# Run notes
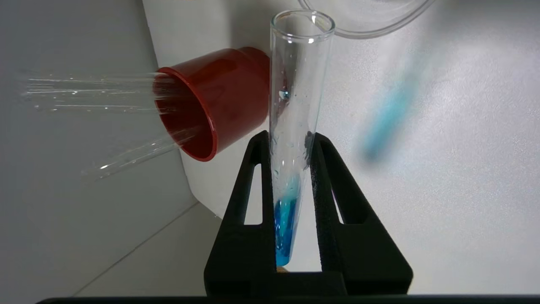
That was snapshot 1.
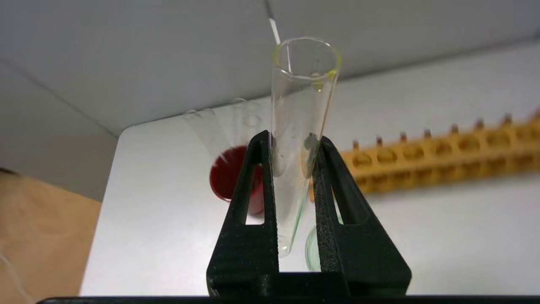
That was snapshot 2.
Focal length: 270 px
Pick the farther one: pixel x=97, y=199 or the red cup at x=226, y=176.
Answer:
pixel x=97, y=199
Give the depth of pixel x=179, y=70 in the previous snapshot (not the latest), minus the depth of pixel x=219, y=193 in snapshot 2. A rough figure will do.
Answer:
-165 mm
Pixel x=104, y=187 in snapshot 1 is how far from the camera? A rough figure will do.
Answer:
415 mm
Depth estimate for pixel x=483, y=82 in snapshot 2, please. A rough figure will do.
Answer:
428 mm
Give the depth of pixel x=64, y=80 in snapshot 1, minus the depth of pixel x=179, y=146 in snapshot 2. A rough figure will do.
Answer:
-215 mm
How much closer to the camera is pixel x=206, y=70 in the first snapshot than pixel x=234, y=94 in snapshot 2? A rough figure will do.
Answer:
333 mm
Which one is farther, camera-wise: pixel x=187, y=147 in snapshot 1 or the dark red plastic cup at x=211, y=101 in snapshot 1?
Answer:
pixel x=187, y=147 in snapshot 1
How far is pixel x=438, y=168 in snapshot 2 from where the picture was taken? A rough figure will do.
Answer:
366 mm
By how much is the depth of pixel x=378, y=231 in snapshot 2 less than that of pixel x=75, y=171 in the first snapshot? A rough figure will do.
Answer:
295 mm
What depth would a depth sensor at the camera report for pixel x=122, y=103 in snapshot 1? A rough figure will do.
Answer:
388 mm
